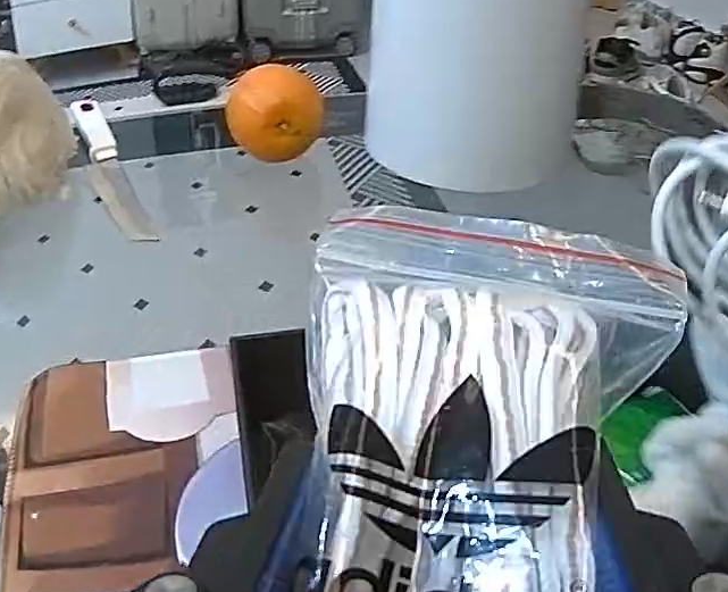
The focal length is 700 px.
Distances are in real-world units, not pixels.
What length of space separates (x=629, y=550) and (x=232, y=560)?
0.172 feet

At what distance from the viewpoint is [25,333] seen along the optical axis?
317 mm

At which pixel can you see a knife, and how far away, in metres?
(110, 182), 0.434 metres

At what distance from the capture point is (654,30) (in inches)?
74.94

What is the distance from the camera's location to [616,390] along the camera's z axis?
132 mm

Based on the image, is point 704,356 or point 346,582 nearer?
point 346,582

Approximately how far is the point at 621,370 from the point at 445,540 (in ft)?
0.186

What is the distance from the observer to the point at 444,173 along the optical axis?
1.414ft

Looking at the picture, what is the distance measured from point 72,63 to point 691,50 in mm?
1822

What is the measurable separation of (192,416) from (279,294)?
0.089 meters

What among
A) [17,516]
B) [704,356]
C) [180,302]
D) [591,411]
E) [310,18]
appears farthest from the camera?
[310,18]

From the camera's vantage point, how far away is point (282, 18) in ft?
5.976

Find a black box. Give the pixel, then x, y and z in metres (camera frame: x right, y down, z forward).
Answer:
[269, 409], at (-0.030, 0.036, 0.217)

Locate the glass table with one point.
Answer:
[178, 261]

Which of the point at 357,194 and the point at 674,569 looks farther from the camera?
the point at 357,194

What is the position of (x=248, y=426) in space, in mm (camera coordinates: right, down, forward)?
(-31, 34, 178)

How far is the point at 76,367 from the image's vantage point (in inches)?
11.70

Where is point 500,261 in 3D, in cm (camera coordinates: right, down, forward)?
(2.7, -0.7, 13.8)

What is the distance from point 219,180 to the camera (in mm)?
437

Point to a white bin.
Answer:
[479, 0]

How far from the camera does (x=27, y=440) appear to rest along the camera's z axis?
26.1 centimetres
